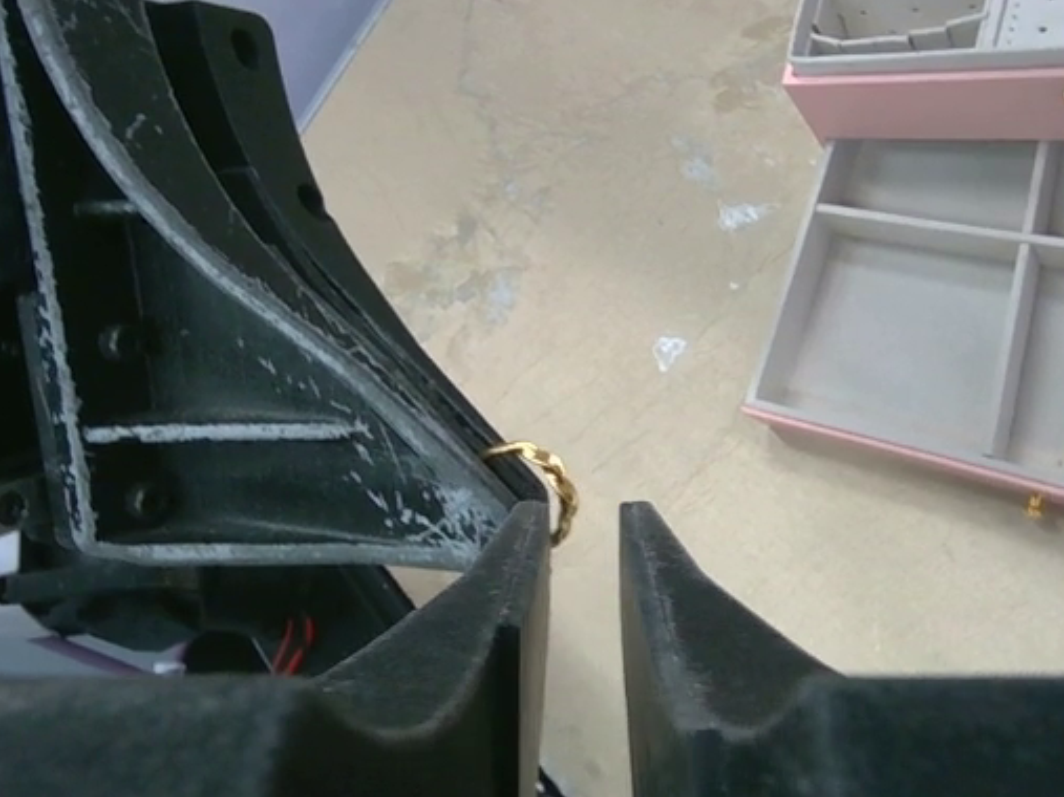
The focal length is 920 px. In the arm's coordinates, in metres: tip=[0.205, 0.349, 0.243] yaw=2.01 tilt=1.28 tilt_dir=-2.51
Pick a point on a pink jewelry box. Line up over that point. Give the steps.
Pink jewelry box: pixel (972, 7)
Where the gripper would land: (916, 640)
Error right in the picture ≈ 0.059 m
Error up in the picture ≈ 0.203 m
Picture right, in the arm's axes = (cos(yaw), sin(yaw)) = (cos(2.01), sin(2.01)) = (-0.425, 0.905)
Picture up, in the arm's axes = (-sin(yaw), cos(yaw)) = (-0.905, -0.425)
Move = error right * picture right + error up * picture up = 0.059 * (-0.425, 0.905) + 0.203 * (-0.905, -0.425) = (-0.209, -0.033) m
Goal = tip + move = (0.205, 0.349) + (-0.209, -0.033) = (-0.004, 0.316) m
Distance to move = sqrt((-0.209)^2 + (-0.033)^2) = 0.212 m
Lined up already (within 0.02 m)? 0.212 >= 0.02, so no
